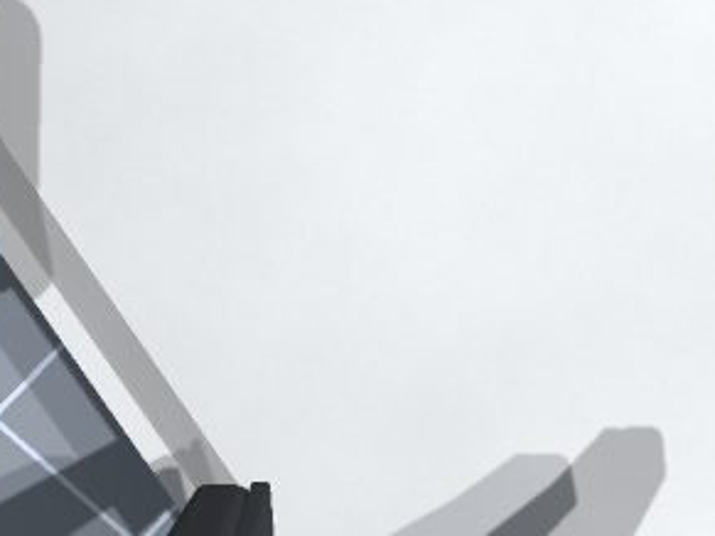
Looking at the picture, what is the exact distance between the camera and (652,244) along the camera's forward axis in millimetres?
221

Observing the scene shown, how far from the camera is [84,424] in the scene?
9.08 inches

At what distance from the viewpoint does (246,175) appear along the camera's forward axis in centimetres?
22.0

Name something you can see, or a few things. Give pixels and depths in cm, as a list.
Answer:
- tray (544, 249): 22.1 cm

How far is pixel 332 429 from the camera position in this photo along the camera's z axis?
227 mm

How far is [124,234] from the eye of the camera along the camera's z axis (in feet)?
0.729

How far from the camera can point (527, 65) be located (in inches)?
8.52
